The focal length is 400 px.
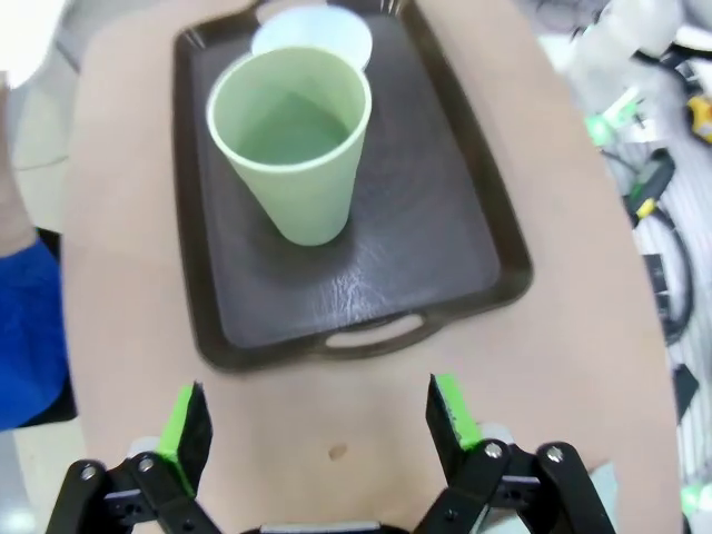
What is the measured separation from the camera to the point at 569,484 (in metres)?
0.080

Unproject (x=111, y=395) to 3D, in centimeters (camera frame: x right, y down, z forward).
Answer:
(-21.8, 11.1, 31.8)

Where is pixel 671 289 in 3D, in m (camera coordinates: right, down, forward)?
(0.514, 0.023, 0.495)

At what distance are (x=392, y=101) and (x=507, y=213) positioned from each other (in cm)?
16.3

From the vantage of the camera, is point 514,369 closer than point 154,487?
No

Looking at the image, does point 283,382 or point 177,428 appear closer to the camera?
point 177,428

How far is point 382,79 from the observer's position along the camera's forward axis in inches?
15.43

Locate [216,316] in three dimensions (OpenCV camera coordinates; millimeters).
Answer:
(-112, 35, 330)

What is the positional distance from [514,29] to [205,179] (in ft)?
1.391

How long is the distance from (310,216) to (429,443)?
20.9 cm

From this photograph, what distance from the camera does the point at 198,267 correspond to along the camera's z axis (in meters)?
0.331

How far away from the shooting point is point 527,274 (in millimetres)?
323

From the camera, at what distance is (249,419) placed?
1.042ft

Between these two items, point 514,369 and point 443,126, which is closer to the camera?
point 514,369

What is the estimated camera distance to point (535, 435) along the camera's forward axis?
0.316 m

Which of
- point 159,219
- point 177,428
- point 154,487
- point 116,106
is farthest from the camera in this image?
point 116,106

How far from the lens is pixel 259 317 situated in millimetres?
334

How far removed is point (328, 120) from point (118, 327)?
262 mm

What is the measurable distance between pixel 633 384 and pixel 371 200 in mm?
323

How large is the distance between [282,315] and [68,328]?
0.729 feet

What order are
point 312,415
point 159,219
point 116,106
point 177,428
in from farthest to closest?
point 116,106, point 159,219, point 312,415, point 177,428

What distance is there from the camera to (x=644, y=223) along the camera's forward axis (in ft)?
1.706

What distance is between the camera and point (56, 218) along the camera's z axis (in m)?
1.295
